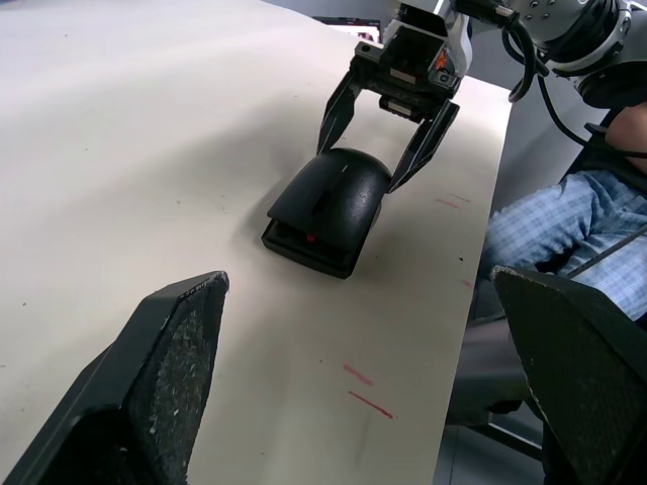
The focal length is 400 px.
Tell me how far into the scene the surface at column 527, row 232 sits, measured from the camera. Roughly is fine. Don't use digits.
Nine hundred nine millimetres.
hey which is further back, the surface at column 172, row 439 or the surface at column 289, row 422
The surface at column 289, row 422.
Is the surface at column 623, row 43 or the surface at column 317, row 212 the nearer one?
The surface at column 317, row 212.
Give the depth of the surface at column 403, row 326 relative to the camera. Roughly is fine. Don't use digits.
Two hundred sixteen millimetres.
